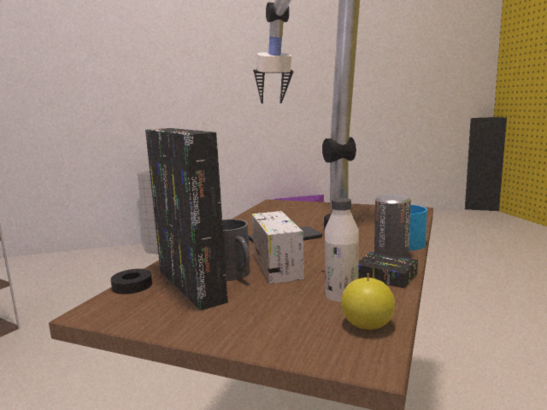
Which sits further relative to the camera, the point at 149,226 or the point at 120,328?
the point at 149,226

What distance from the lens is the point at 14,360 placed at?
166.8 centimetres

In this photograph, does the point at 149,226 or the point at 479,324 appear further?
the point at 149,226

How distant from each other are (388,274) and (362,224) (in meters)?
0.37

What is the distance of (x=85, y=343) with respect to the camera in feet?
2.08

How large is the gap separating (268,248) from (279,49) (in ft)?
2.86

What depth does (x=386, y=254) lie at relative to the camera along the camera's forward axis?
0.83m

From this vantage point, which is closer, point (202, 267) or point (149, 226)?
point (202, 267)

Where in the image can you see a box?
(388, 269)

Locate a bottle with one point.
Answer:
(340, 249)

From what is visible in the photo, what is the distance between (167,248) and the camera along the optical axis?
77.1 centimetres

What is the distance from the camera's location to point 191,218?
63.9cm

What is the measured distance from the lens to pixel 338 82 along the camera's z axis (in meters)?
0.93

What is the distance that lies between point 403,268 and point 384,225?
112 millimetres

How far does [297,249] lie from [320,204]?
0.58 metres

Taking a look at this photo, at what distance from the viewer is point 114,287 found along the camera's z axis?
0.74 m

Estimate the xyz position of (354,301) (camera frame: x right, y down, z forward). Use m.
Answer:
(0.107, 0.128, 0.573)

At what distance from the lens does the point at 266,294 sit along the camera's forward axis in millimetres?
717

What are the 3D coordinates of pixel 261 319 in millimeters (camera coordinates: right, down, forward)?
(-18, 167, 636)
